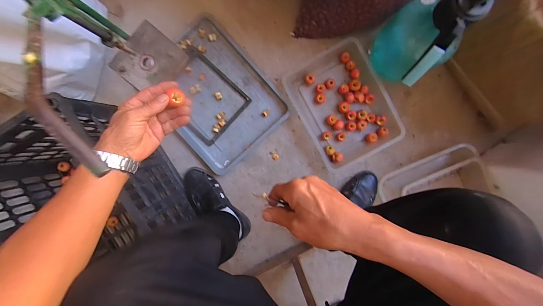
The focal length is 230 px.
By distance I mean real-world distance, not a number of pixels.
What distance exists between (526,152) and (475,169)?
0.369 feet

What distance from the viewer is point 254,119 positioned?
2.313 feet

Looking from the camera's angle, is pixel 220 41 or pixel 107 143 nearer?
pixel 107 143

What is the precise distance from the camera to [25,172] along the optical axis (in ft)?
2.04

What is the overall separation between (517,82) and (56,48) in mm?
1036

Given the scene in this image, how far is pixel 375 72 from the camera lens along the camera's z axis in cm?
65.8

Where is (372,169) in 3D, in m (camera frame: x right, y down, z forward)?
(0.316, 0.053, 0.719)

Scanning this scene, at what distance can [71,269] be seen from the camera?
0.26 metres

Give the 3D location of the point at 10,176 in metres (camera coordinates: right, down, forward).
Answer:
(-0.659, 0.058, 0.579)

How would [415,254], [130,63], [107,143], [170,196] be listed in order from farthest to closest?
[170,196], [130,63], [107,143], [415,254]

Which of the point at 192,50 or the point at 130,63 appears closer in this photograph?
the point at 130,63

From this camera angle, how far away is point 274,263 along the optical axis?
0.73 metres

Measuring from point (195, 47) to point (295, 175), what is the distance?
48.9 cm

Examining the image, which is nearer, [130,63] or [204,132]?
[130,63]

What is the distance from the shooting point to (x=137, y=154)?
0.35 metres

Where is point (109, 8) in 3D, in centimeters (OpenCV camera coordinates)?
(-47.6, -42.3, 67.6)

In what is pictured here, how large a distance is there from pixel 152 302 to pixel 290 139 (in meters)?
0.54

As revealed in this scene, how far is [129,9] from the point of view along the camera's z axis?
687mm

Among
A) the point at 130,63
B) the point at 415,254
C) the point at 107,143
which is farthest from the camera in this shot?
the point at 130,63

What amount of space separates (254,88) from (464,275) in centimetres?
62.1

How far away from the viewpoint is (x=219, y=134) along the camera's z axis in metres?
0.70

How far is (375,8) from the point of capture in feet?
1.71

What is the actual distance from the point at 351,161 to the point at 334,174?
0.213ft
